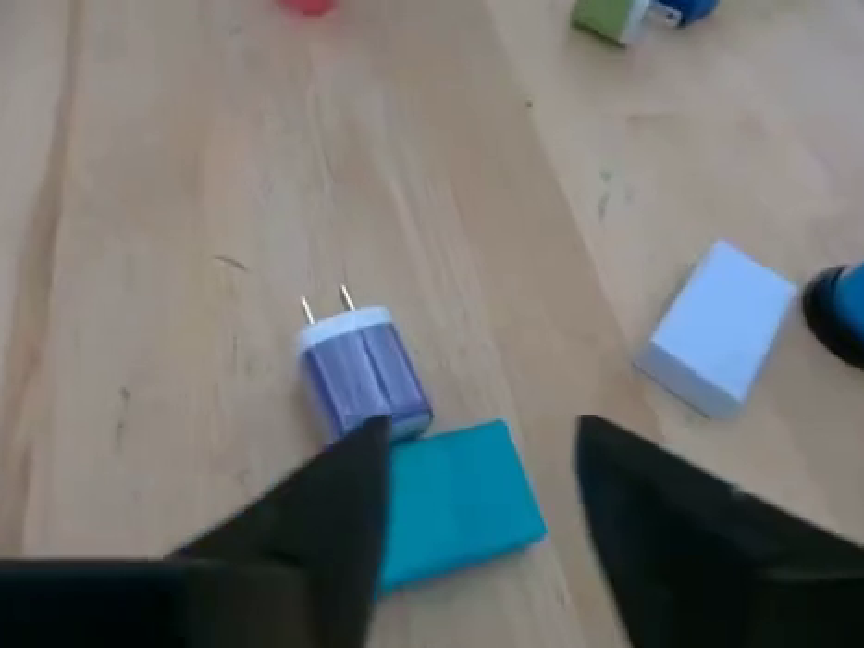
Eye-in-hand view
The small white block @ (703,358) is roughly thirty-five millimetres across.
